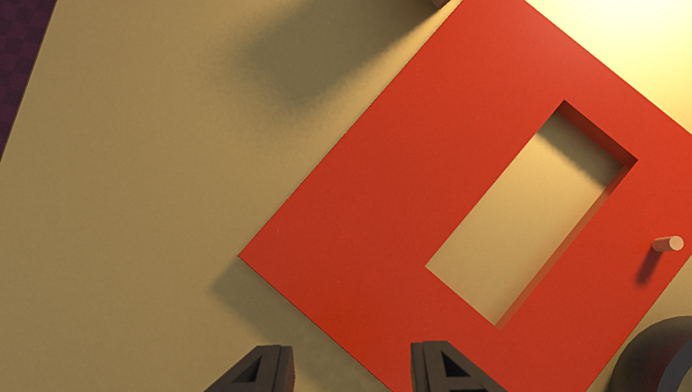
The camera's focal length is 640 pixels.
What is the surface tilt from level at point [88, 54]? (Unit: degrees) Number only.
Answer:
0
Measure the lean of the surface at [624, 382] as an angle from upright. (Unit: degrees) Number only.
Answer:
0
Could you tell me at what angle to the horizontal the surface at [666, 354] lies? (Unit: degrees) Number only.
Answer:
90
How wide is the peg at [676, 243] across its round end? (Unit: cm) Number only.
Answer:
0.7
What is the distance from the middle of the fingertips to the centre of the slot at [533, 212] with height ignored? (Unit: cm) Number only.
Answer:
11.3
